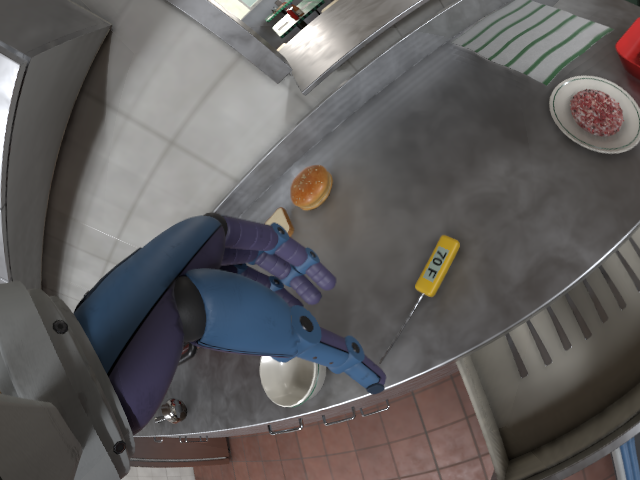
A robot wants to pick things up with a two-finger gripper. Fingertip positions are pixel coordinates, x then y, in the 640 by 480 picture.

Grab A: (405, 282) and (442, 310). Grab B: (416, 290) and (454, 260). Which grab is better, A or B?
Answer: A

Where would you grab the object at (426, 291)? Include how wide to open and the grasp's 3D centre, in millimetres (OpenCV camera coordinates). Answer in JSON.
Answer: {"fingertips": [[415, 267], [454, 287]], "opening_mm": 70, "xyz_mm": [164, 53, 370]}

